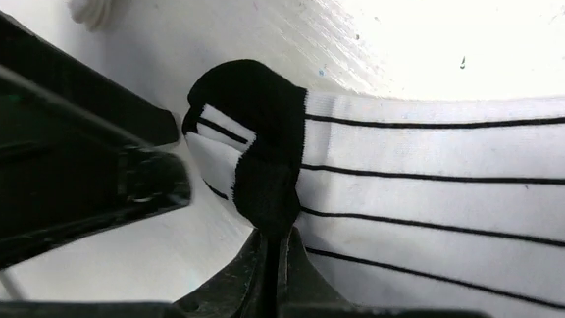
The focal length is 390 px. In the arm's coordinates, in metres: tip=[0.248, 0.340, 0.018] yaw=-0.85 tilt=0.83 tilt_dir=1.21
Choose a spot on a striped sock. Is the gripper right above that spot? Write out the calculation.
Striped sock: pixel (440, 200)
Spot straight below the gripper: (287, 230)
Error right in the image: about 0.058 m
Error up in the image: about 0.017 m
Image right, in the arm's axes = (cos(yaw), sin(yaw)) = (cos(-0.85), sin(-0.85)) = (0.660, -0.751)
Image up, in the arm's axes = (-sin(yaw), cos(yaw)) = (0.751, 0.660)
Move = error right * image right + error up * image up = 0.058 * (0.660, -0.751) + 0.017 * (0.751, 0.660) = (0.051, -0.032) m
Goal = tip + move = (0.248, 0.340) + (0.051, -0.032) = (0.299, 0.308) m
Length of the move = sqrt(0.051^2 + (-0.032)^2) = 0.060 m
Lined up (within 0.02 m)? 0.060 >= 0.02, so no
